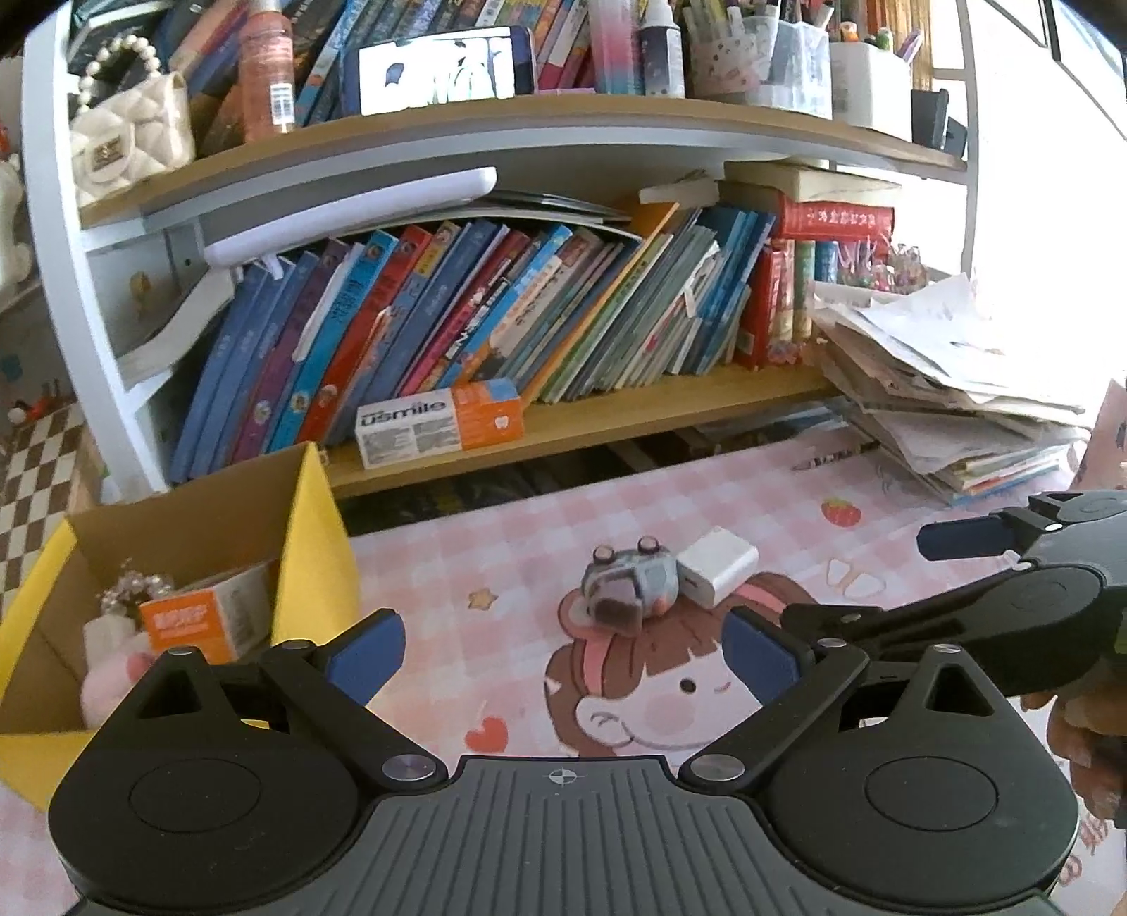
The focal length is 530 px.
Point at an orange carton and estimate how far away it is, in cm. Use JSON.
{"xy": [463, 418], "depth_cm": 44.2}
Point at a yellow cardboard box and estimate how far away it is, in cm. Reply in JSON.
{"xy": [268, 506], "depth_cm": 32.9}
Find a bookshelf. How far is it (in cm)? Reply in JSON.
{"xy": [678, 402], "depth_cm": 51.5}
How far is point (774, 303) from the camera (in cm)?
53.4
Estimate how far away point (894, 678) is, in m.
0.076
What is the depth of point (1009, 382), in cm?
35.8
